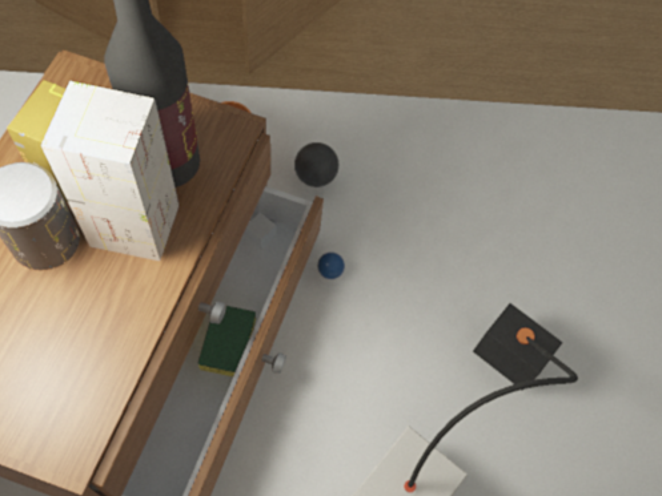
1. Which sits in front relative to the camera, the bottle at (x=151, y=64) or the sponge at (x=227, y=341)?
the bottle
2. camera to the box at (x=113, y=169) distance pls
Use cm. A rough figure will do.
approx. 69 cm
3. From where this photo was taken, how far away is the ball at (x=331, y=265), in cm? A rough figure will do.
approx. 108 cm
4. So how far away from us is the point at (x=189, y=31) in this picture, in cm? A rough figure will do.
approx. 212 cm
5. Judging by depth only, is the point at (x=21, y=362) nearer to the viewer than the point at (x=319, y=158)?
yes
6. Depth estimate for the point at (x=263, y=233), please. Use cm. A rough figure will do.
approx. 109 cm
